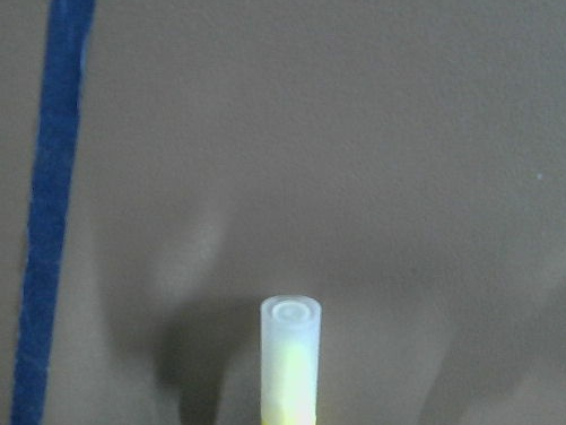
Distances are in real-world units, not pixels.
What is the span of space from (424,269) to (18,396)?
12.5 cm

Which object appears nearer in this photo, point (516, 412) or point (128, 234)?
point (128, 234)

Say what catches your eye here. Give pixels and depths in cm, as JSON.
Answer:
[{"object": "yellow pen", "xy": [289, 397], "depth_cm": 14.3}]

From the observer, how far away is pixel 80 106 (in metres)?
0.12

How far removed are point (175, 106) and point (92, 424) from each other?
0.337 feet

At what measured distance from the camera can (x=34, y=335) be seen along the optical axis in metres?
0.15

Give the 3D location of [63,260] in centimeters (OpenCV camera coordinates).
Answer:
(-5.9, 1.3, 13.8)

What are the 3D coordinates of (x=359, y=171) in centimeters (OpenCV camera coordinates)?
(1.9, -1.0, 13.1)

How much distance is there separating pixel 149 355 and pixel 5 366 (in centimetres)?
4.4

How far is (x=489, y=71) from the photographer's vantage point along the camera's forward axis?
12.3 cm

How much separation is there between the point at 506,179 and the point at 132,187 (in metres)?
0.09

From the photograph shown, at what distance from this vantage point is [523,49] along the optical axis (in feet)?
0.40

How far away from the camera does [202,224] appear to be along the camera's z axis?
5.32 inches

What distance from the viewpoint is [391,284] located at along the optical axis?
0.14 metres

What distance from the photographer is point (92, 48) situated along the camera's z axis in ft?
0.39

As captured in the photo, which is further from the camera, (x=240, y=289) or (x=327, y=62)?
(x=240, y=289)

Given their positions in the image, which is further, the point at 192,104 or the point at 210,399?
the point at 210,399

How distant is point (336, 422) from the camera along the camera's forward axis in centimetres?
15.9
